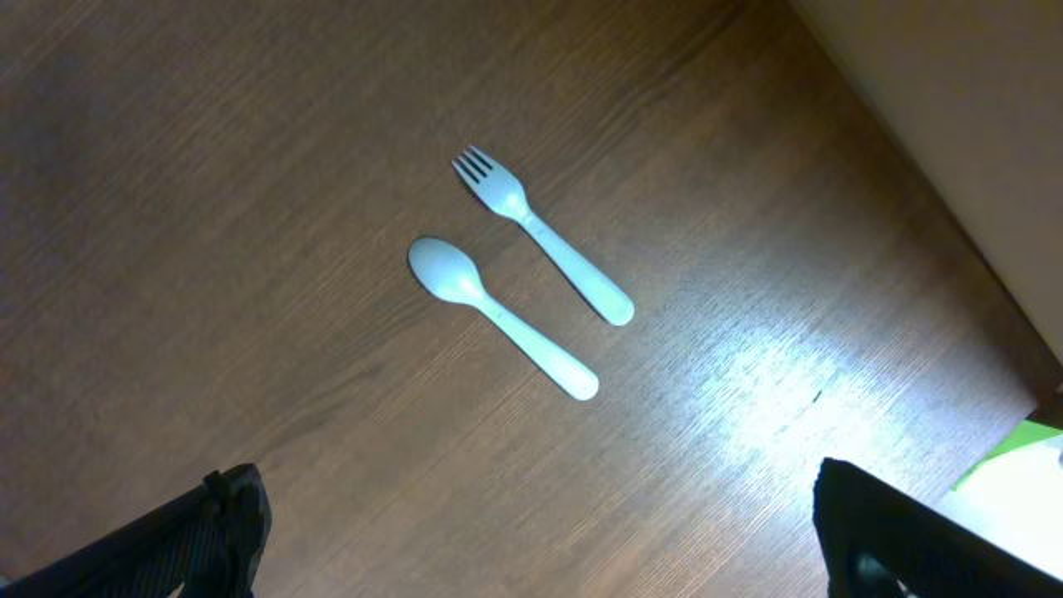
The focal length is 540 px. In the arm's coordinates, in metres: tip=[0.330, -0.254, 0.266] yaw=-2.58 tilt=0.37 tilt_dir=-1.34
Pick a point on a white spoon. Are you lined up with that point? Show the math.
White spoon: pixel (444, 268)
Where the gripper would land: (478, 318)
Offset right in the image ≈ -0.023 m
Offset up in the image ≈ 0.035 m
Image right, in the arm's axes = (cos(yaw), sin(yaw)) = (cos(-2.58), sin(-2.58)) = (-0.846, -0.533)
Image up, in the arm's axes = (-sin(yaw), cos(yaw)) = (0.533, -0.846)
Move = offset right × image right + offset up × image up = -0.023 × (-0.846, -0.533) + 0.035 × (0.533, -0.846) = (0.038, -0.017) m
Target = tip + move = (0.330, -0.254) + (0.038, -0.017) = (0.368, -0.271) m
Distance to move = √(0.038² + (-0.017)²) = 0.042 m
Lined up (within 0.02 m)? 0.042 ≥ 0.02, so no
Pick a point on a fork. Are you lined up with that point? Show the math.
Fork: pixel (485, 175)
Where the gripper would land: (478, 318)
Offset right in the image ≈ 0.004 m
Offset up in the image ≈ 0.095 m
Image right, in the arm's axes = (cos(yaw), sin(yaw)) = (cos(-2.58), sin(-2.58)) = (-0.846, -0.533)
Image up, in the arm's axes = (-sin(yaw), cos(yaw)) = (0.533, -0.846)
Move = offset right × image right + offset up × image up = 0.004 × (-0.846, -0.533) + 0.095 × (0.533, -0.846) = (0.047, -0.083) m
Target = tip + move = (0.330, -0.254) + (0.047, -0.083) = (0.377, -0.337) m
Distance to move = √(0.047² + (-0.083)²) = 0.095 m
Lined up (within 0.02 m)? 0.095 ≥ 0.02, so no
